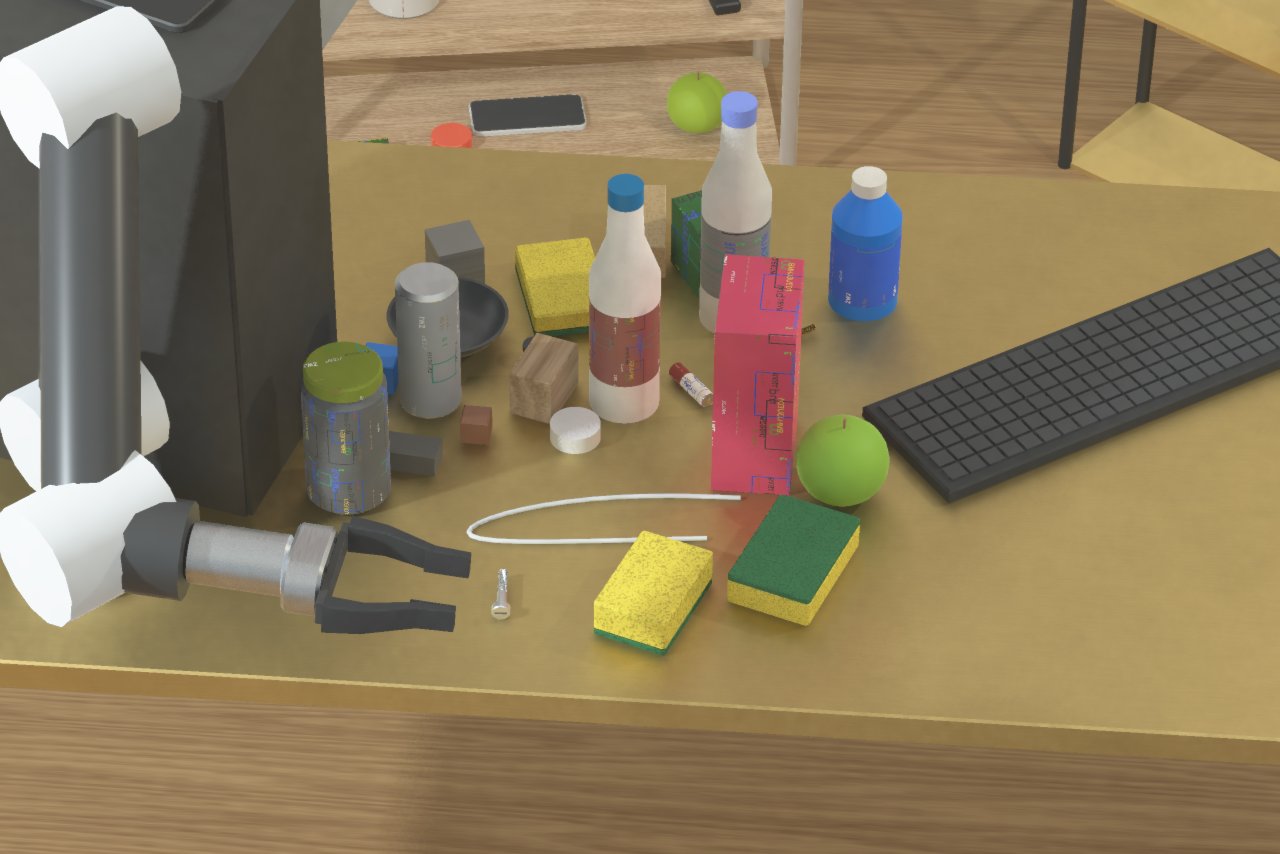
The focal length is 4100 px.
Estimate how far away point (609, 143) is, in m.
5.043
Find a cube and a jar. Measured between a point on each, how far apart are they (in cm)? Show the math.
Cube: at (456, 249), depth: about 359.6 cm
Jar: at (345, 428), depth: about 332.3 cm
Gap in the image plane: about 17.5 cm
Depth gap = 359.6 - 332.3 = 27.3 cm
Total distance = sqrt(gap in the image plane^2 + depth gap^2) = sqrt(17.5^2 + 27.3^2) = 32.4 cm
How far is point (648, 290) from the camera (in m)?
3.399
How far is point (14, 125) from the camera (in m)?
3.008
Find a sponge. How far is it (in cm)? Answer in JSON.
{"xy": [556, 285], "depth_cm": 358.5}
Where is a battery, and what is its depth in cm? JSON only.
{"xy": [691, 384], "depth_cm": 350.3}
